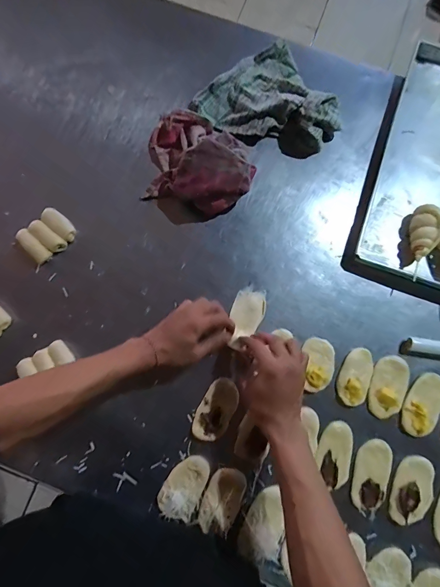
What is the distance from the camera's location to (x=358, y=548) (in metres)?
0.48

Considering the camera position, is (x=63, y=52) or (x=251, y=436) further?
(x=63, y=52)

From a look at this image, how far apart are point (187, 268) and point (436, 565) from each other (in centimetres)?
57.7

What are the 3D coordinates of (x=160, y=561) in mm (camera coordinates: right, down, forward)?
(-82, 372, 449)

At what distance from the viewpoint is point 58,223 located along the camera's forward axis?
21.17 inches

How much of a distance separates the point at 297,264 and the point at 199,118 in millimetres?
304

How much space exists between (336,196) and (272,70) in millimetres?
276

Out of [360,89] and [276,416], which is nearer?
[276,416]

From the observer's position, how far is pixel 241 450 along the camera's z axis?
49.2 cm

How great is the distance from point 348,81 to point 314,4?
1502 millimetres

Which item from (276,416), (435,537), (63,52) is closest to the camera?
(276,416)

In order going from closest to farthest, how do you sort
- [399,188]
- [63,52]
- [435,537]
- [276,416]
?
[276,416], [435,537], [399,188], [63,52]

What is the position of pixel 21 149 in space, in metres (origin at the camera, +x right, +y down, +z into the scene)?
(-0.372, -0.271, 0.607)

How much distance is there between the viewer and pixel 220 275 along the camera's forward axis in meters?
0.55

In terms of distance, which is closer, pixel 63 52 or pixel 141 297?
pixel 141 297

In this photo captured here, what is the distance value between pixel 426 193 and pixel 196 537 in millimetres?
673

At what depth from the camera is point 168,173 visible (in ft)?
1.87

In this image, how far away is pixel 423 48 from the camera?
1.977ft

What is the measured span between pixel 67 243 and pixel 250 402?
0.40m

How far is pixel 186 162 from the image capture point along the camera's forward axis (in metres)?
0.52

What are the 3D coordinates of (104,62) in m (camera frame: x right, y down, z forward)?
(-0.227, -0.454, 0.638)

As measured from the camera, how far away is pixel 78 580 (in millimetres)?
424

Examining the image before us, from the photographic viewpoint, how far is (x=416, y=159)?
59.5cm
